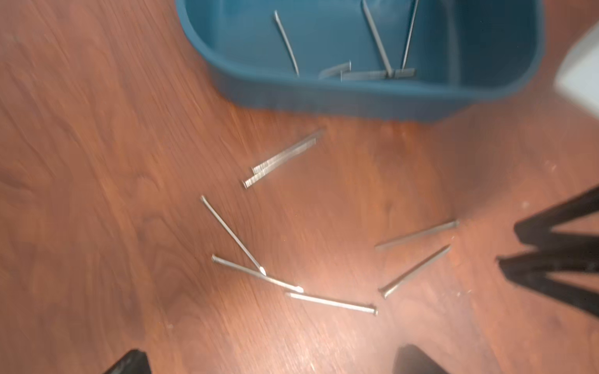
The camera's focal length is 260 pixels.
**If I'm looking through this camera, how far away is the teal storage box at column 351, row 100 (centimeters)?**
19.7

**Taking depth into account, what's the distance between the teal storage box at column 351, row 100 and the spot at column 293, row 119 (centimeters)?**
5.4

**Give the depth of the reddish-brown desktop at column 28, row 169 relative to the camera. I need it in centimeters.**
18.3

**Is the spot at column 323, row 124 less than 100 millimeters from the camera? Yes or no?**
No

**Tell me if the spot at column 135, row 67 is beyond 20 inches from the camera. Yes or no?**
No

